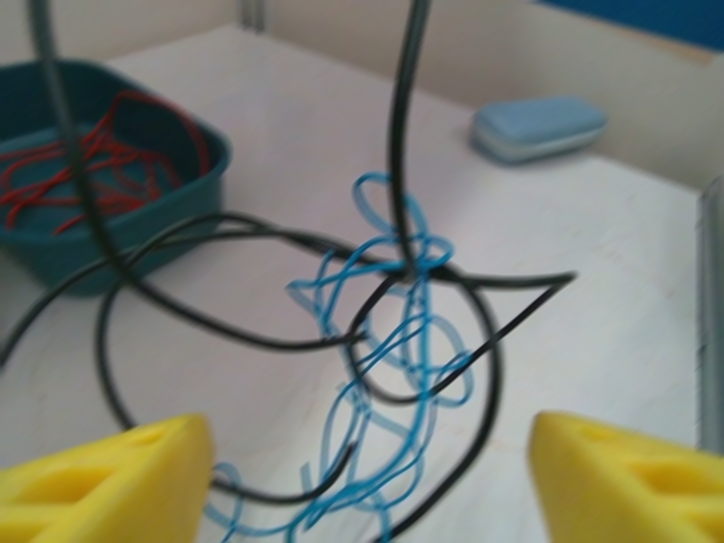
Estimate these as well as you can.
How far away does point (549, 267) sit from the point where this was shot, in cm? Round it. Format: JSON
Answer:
{"answer_cm": 38}
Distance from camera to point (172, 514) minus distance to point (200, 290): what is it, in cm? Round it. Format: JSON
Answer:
{"answer_cm": -24}
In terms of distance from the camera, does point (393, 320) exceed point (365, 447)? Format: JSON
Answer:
{"answer": true}
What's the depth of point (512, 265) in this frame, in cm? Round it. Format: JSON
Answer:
{"answer_cm": 38}
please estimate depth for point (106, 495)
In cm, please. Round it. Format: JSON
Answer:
{"answer_cm": 6}
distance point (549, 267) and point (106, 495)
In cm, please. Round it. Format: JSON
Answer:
{"answer_cm": 38}
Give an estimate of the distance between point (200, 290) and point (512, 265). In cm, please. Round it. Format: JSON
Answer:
{"answer_cm": 25}
